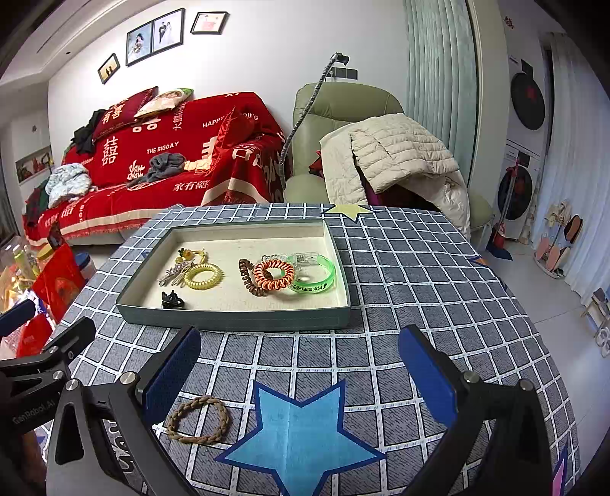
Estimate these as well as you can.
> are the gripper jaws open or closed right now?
open
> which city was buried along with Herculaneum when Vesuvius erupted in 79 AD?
Pompeii was buried in that eruption.
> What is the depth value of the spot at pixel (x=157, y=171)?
The spot at pixel (x=157, y=171) sits 120.6 cm from the camera.
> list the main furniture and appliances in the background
sofa, green armchair, stacked laundry machines
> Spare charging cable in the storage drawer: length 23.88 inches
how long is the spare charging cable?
The spare charging cable is 23.88 inches long.
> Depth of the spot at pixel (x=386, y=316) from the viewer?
Measured from the camera, the spot at pixel (x=386, y=316) is 26.1 cm away.
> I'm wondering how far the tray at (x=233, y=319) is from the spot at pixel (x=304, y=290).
A string stretched from the spot at pixel (x=304, y=290) to the tray at (x=233, y=319) would measure 10.0 cm.
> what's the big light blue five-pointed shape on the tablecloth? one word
star
